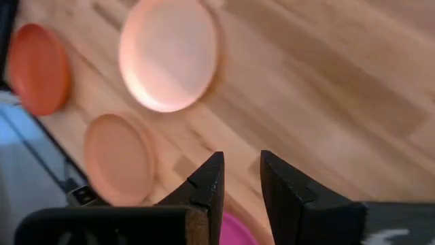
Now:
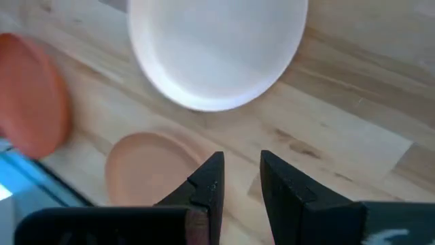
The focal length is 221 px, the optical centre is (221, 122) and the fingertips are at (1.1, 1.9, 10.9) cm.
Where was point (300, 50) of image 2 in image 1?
[212, 87]
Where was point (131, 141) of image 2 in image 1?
[106, 118]
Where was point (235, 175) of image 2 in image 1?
[166, 155]
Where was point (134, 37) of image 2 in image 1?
[122, 52]
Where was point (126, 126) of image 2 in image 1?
[105, 107]
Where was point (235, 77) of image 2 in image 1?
[175, 93]
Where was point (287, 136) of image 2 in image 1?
[199, 136]
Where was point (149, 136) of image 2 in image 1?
[118, 118]
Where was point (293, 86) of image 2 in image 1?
[206, 106]
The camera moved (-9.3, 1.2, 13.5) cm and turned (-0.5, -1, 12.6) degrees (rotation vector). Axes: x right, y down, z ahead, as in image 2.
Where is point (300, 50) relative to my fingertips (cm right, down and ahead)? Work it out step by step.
In image 1: (212, 87)
Lens distortion: small
Corrected for the turn = (212, 87) rotated by (0.5, 1, -12.6) degrees = (208, 87)
Shift in x = 208 − 300 = -92 px
Pixels from centre = 208 − 221 = -13 px
Depth = (focal length × move right − pixels from centre × move ahead) / shift = (221 × (-9.3) − (-13) × 13.5) / (-92) = (-2055.3 − (-175.5)) / (-92) = -1879.8 / (-92) = 20.4 cm
Right of the camera = (x − centre x) × depth / focal length = (300 − 221) × 20.4 / 221 = 7.3 cm
Down from the camera = (y − centre y) × depth / focal length = (50 − 122) × 20.4 / 221 = -6.6 cm
From the fingertips = (right, down, depth) − fingertips = (7.3, -6.6, 20.4) − (1.1, 1.9, 10.9) = (6.2, -8.5, 9.5) cm
Between the fingers? no
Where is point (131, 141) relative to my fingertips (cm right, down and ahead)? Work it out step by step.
In image 1: (106, 118)
Lens distortion: small, but the point shifts too little to triangulate reliably
Estimated depth ≈ 30.1 cm
Right of the camera = (x − centre x) × depth / focal length = (131 − 221) × 30.1 / 221 = -12.3 cm
Down from the camera = (y − centre y) × depth / focal length = (141 − 122) × 30.1 / 221 = 2.6 cm
From the fingertips = (right, down, depth) − fingertips = (-12.3, 2.6, 30.1) − (1.1, 1.9, 10.9) = (-13.4, 0.7, 19.2) cm
Between the fingers? no
